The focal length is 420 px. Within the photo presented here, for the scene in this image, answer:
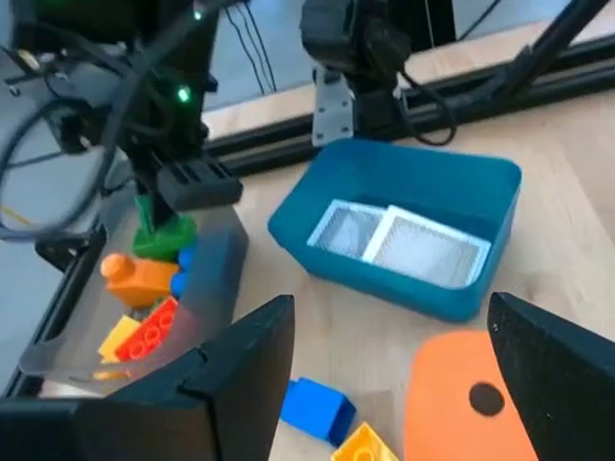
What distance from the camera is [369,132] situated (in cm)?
47.8

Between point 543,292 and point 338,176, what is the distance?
214 millimetres

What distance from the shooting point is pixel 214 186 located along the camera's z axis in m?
0.30

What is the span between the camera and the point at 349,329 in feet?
1.14

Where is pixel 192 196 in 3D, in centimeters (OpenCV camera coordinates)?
(-7.8, -2.3, 29.6)

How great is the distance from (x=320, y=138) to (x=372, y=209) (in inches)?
5.72

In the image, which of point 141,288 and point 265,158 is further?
point 265,158

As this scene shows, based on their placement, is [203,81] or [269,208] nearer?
[203,81]

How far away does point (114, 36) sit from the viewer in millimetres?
264

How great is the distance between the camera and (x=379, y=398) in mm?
300

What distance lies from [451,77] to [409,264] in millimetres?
282

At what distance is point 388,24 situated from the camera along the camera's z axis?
1.286 ft

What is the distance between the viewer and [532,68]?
15.68 inches

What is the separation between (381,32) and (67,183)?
8.969 feet

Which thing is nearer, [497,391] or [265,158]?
[497,391]

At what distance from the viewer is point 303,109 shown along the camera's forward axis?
1.897 feet

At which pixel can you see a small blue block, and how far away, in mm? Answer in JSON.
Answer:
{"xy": [315, 409], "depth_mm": 281}

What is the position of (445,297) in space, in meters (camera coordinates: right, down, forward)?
(0.095, 0.046, 0.275)
